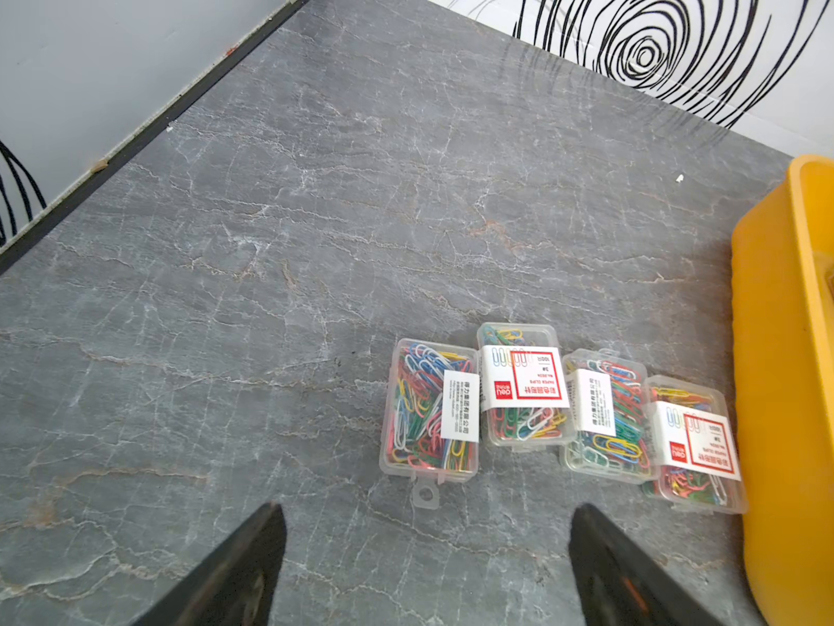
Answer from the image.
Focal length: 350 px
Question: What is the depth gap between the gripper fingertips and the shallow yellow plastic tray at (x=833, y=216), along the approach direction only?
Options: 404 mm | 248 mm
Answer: 248 mm

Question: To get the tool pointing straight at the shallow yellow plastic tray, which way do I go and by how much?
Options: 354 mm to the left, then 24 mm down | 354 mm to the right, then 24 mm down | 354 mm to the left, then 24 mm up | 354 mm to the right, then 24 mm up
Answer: 354 mm to the right, then 24 mm up

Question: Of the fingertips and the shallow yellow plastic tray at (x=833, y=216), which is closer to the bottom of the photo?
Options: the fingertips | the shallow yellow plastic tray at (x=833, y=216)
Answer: the fingertips

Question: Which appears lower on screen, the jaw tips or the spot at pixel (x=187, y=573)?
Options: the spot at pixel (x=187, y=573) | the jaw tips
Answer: the spot at pixel (x=187, y=573)

